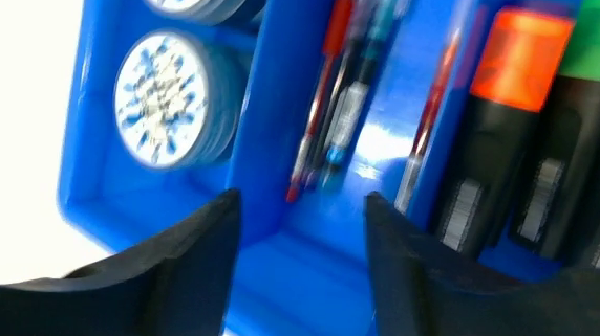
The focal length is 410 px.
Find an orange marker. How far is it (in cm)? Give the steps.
Position in the image: (526, 44)
Edges: (462, 117), (529, 140)
Size in pixels = sqrt((529 - 462)^2 + (140 - 117)^2) = 71 px
True size ≈ 2.6 cm
Distance from the camera = focal length * true size / size in pixels = 410 * 2.6 / 71 = 15.0 cm
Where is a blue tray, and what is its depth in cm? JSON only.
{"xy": [300, 307], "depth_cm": 17.7}
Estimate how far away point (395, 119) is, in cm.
20.7
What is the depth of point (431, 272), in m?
0.076
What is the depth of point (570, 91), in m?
0.156
